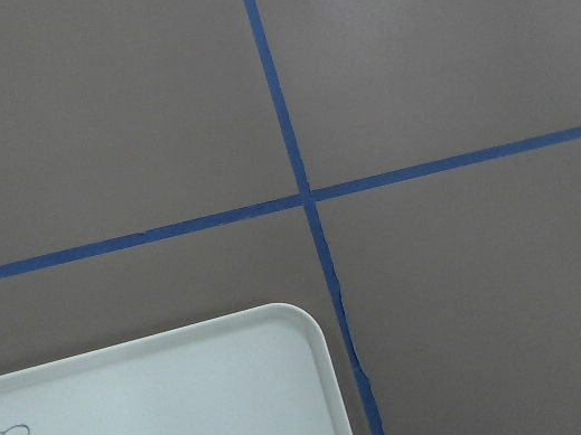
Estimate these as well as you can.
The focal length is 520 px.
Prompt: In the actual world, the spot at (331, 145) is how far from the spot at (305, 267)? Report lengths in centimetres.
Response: 10.5 centimeters.

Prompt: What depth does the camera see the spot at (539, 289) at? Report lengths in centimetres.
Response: 42.0 centimeters.

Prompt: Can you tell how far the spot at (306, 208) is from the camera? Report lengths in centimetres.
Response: 42.0 centimeters.

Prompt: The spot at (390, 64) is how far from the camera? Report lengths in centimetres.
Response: 45.8 centimeters.

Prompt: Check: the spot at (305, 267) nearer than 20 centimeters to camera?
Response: No.

